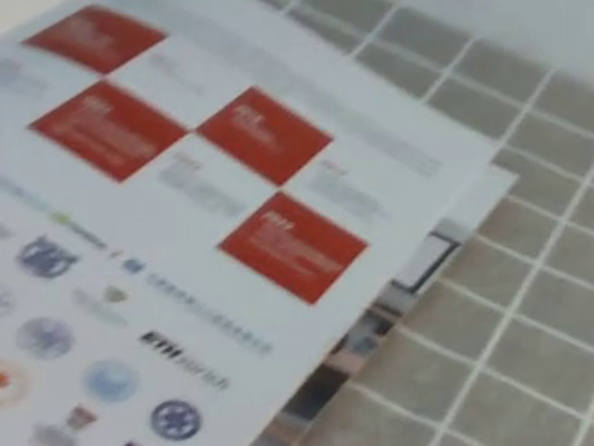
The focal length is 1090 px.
Q: How far apart are the surface at (322, 148) and the surface at (416, 114) in real space, point to point, in inches? Return JSON.
A: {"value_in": 2.7}
Q: What's the camera depth reading for the surface at (203, 241), in inches? Return JSON.
A: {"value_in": 17.1}
Q: checking depth order, the surface at (118, 428) or the surface at (347, 228) nearer the camera? Return JSON.
A: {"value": "surface at (118, 428)"}
Q: Taking depth into account, what's the distance between the surface at (589, 241) and the surface at (347, 228), in inches? Return JSON.
A: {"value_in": 5.0}
